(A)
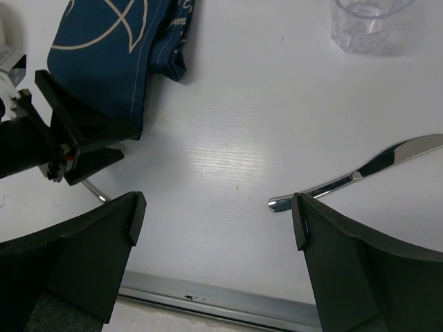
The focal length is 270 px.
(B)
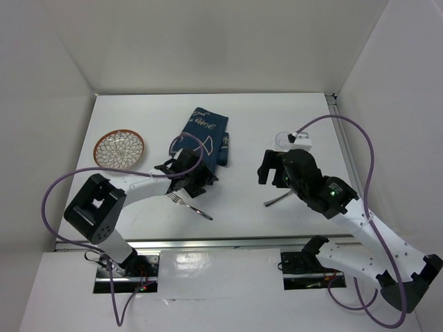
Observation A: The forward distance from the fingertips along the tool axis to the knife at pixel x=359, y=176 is 11.9 cm.
